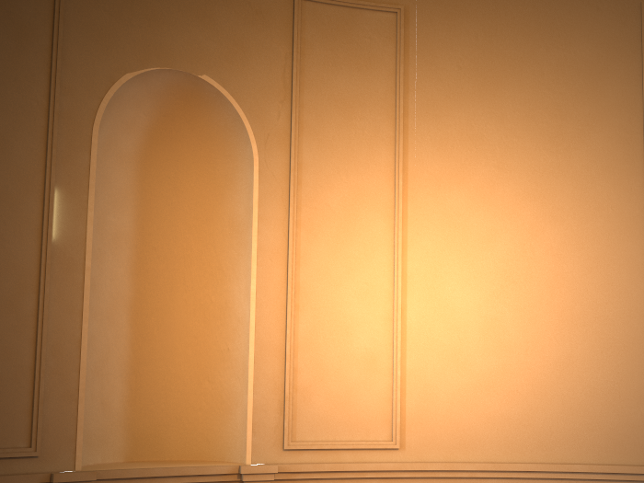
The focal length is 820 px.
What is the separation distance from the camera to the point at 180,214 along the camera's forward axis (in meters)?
5.22

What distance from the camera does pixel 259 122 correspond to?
506cm

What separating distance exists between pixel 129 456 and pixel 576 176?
3.22 meters

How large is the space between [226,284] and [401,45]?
6.18 ft

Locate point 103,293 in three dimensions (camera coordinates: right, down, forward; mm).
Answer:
(-1250, 304, 4840)

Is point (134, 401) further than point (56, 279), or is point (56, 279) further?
point (134, 401)

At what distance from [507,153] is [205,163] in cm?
190

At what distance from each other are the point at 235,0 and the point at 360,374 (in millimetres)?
2377

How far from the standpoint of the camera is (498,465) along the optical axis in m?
4.78

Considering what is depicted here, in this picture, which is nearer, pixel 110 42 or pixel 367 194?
pixel 110 42

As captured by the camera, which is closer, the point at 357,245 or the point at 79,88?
the point at 79,88

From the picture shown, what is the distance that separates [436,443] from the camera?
16.0ft

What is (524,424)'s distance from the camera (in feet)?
15.9

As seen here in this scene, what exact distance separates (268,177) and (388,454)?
1.83 metres

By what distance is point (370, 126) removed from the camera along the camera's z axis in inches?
206

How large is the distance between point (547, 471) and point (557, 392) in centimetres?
49

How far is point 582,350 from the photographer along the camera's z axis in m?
4.86

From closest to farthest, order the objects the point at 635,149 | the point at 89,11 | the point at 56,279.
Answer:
the point at 56,279, the point at 89,11, the point at 635,149

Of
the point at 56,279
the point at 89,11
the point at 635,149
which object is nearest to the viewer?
the point at 56,279

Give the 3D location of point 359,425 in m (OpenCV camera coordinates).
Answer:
(0.22, 1.11, 4.87)

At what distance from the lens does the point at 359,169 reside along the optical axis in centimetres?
516

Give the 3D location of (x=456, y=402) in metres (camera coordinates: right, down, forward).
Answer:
(0.83, 0.99, 4.92)

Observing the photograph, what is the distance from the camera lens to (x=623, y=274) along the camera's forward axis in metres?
4.87
